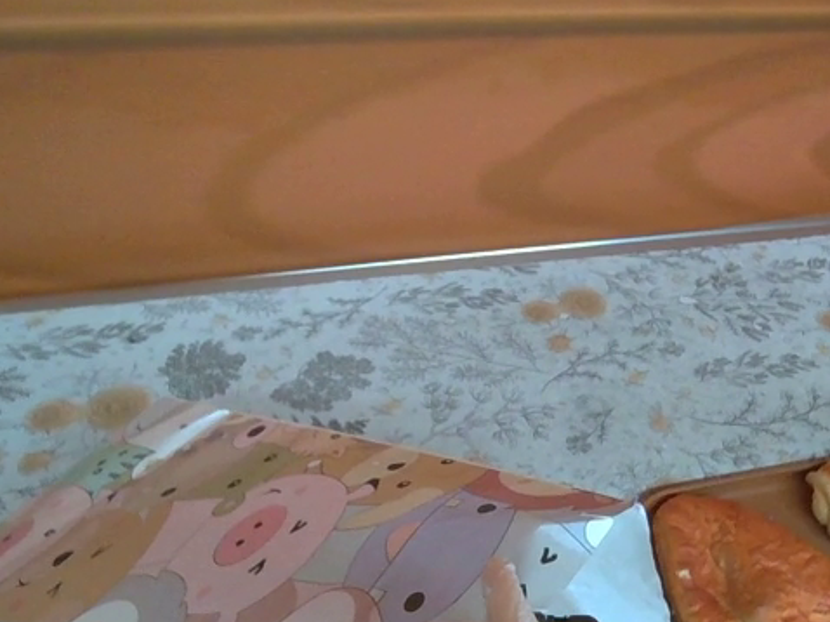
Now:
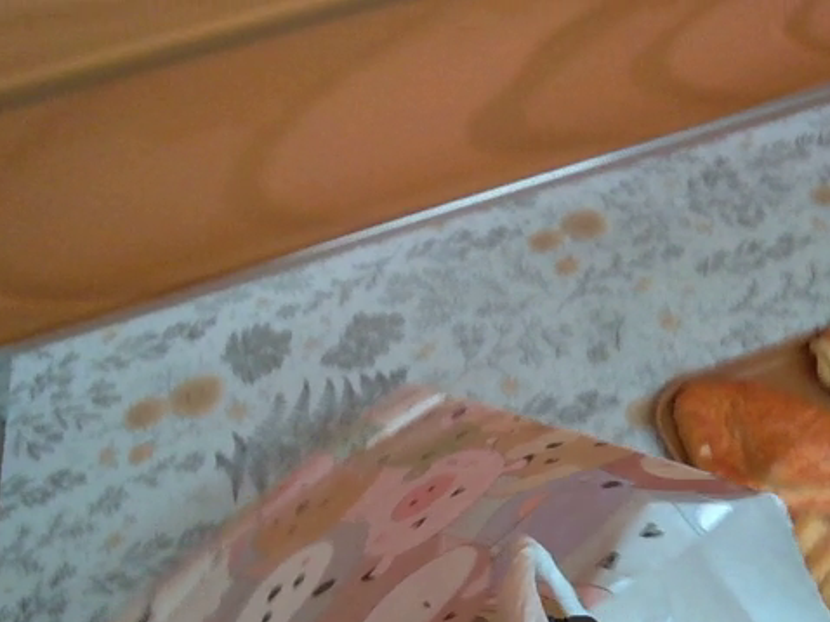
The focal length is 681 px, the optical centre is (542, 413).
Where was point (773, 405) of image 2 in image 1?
[766, 538]
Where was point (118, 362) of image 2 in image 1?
[38, 352]
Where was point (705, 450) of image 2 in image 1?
[685, 574]
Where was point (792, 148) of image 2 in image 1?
[804, 269]
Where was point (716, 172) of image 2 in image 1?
[725, 278]
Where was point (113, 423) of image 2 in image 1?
[12, 420]
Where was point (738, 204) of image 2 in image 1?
[745, 313]
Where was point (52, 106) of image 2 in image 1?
[29, 61]
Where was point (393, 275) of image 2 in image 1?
[370, 317]
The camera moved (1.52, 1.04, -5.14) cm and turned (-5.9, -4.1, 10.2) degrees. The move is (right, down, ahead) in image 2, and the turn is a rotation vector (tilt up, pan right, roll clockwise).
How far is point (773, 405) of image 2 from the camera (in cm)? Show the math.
Match in image 1: (766, 538)
Lens distortion: small
With the camera's turn undone = (766, 538) rotated by (5.9, 4.1, -10.2) degrees = (831, 423)
Disparity in x = 831 − 773 = 58 px
Pixels from centre = 831 − 542 = 289 px
Depth = (focal length × move right − pixels from centre × move ahead) ÷ disparity = (681 × 1.52 − 289 × (-5.14)) ÷ 58 = (1035.12 − (-1485.46)) ÷ 58 = 2520.58 ÷ 58 = 43.5 cm
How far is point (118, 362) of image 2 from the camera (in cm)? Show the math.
Match in image 1: (38, 352)
Lens distortion: too large to triangulate
Depth ≈ 55.8 cm
